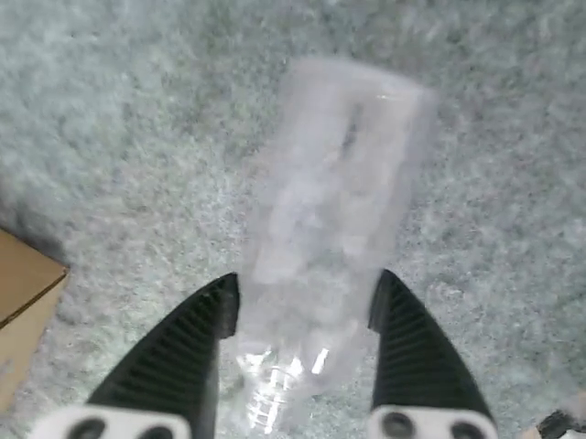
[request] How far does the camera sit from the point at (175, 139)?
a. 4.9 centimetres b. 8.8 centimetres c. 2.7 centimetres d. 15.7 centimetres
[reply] d
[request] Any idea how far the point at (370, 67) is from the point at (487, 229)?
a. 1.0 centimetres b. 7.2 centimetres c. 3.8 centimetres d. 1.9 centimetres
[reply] b
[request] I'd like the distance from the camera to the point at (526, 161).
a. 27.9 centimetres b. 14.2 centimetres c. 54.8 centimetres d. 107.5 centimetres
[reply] b
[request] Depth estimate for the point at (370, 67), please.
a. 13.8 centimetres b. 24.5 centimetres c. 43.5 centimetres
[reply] a
